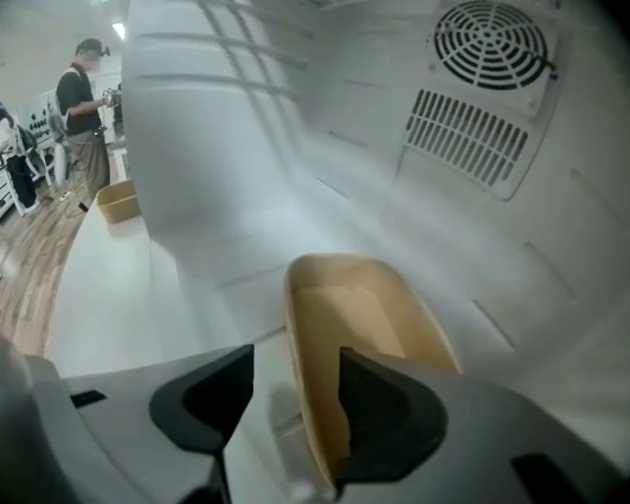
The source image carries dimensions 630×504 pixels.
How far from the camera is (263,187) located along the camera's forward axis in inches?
9.44

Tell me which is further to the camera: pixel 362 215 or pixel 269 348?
pixel 362 215

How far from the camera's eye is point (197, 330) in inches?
4.69

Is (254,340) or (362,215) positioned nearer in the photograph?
(254,340)

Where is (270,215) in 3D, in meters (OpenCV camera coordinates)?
(-0.065, -0.054, 0.255)

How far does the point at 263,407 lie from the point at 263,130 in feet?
0.888

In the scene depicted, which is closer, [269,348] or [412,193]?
[269,348]

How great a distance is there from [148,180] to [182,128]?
0.068 m

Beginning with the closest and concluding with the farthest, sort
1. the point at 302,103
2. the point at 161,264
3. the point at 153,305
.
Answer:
the point at 153,305
the point at 161,264
the point at 302,103

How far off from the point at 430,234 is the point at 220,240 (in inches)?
8.69

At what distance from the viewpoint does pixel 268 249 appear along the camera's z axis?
20.6 cm

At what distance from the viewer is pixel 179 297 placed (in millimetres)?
135

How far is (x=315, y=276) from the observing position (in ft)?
0.549

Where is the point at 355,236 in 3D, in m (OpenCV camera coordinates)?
(0.047, -0.019, 0.205)

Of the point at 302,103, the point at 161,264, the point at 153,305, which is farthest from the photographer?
the point at 302,103

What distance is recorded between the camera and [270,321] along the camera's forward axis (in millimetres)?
143

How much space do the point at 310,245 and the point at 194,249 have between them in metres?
0.141

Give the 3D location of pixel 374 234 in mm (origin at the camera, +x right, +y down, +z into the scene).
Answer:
(63, -18, 186)

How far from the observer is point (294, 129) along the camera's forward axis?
20.8 centimetres

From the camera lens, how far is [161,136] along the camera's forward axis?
0.125 m

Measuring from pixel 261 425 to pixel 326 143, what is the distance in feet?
0.899

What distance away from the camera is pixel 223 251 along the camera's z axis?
0.617ft

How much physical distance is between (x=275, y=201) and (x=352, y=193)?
0.403 feet
